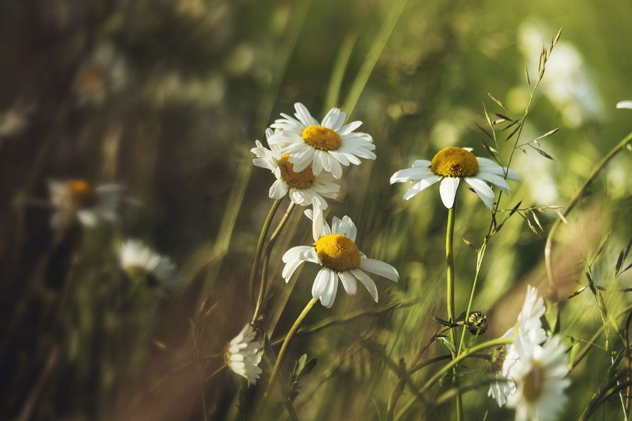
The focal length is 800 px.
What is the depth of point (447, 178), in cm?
26.0
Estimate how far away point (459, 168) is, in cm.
26.1
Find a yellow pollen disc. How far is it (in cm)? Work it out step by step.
Location: (454, 163)
Edges: (432, 161), (478, 164)
Apparent size = √((478 − 432)² + (164 − 161)²) = 46 px
Actual size ≈ 1.5 cm
Distance = focal length × actual size ÷ apparent size = 800 × 1.5 ÷ 46 = 26.1 cm
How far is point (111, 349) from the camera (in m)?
0.375
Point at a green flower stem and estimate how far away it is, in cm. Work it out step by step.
Location: (267, 260)
Edges: (251, 322), (291, 201)
Apparent size = √((291 − 251)² + (322 − 201)²) = 127 px
Actual size ≈ 4.1 cm
Distance = focal length × actual size ÷ apparent size = 800 × 4.1 ÷ 127 = 25.8 cm
